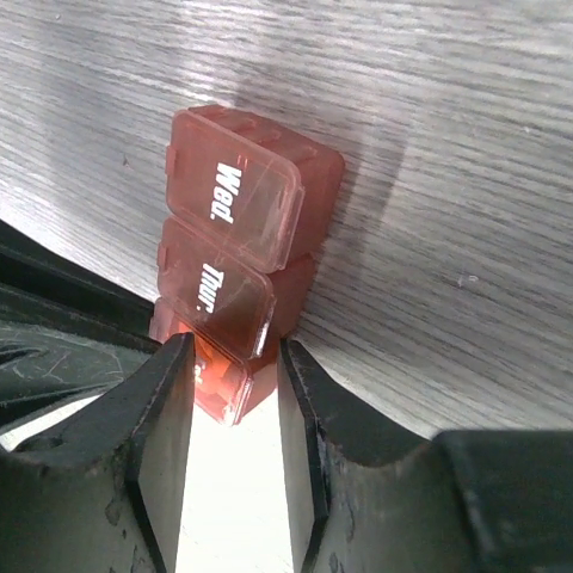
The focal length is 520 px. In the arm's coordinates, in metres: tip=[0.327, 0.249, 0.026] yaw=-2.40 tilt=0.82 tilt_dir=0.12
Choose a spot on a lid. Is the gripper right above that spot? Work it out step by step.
Lid: at (235, 191)
Spot straight below the gripper: (233, 346)
Gap right in the picture: about 0.008 m
Gap up in the picture: about 0.048 m
Picture right, in the arm's axes = (cos(yaw), sin(yaw)) = (cos(-2.40), sin(-2.40)) = (-0.737, -0.675)
Picture up, in the arm's axes = (-sin(yaw), cos(yaw)) = (0.675, -0.737)
Move = gap right * picture right + gap up * picture up = 0.008 * (-0.737, -0.675) + 0.048 * (0.675, -0.737) = (0.027, -0.041) m
New position = tip + move = (0.327, 0.249) + (0.027, -0.041) = (0.354, 0.208) m
Length of the move = sqrt(0.027^2 + (-0.041)^2) = 0.049 m
Lined up (within 0.02 m)? 0.049 >= 0.02, so no
